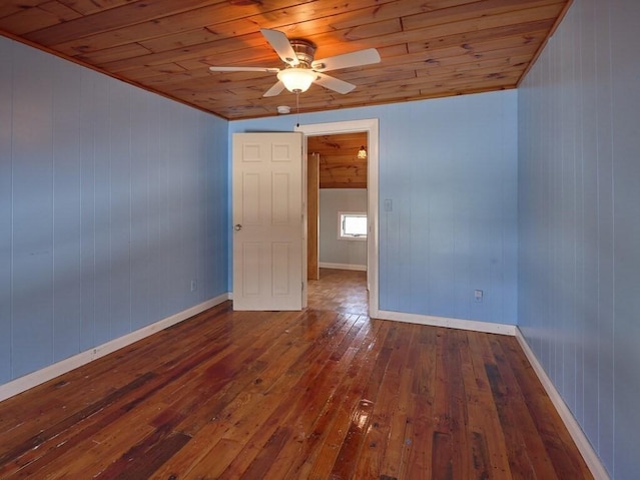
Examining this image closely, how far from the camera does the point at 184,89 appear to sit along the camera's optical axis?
311 cm

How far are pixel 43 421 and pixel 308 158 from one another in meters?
4.56

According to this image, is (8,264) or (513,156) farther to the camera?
(513,156)

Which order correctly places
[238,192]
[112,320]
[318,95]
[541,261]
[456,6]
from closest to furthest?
[456,6] < [541,261] < [112,320] < [318,95] < [238,192]

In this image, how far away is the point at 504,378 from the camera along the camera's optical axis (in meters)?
2.34

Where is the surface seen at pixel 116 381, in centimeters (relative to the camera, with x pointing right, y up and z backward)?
(-141, -98, -230)

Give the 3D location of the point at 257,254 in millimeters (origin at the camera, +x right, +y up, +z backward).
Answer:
(-732, -166, -3919)

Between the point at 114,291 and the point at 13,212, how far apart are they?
3.11 ft

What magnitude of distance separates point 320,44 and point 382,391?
7.59 ft

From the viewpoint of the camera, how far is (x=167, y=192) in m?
3.29

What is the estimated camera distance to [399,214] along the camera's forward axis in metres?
3.49

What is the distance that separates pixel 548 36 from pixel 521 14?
370mm

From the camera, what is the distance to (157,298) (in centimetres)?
323

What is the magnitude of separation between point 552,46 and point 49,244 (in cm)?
352

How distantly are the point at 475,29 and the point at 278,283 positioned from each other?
2.96m

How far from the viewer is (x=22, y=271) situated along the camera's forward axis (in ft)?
7.04

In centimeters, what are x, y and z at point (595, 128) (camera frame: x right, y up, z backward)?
(122, 49, -147)

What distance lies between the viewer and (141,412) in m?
1.95

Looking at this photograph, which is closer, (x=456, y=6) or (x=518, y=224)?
(x=456, y=6)

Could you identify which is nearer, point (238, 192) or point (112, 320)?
point (112, 320)

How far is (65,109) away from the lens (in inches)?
93.8

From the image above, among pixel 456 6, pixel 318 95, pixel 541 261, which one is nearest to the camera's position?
pixel 456 6

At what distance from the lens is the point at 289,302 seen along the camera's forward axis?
390cm
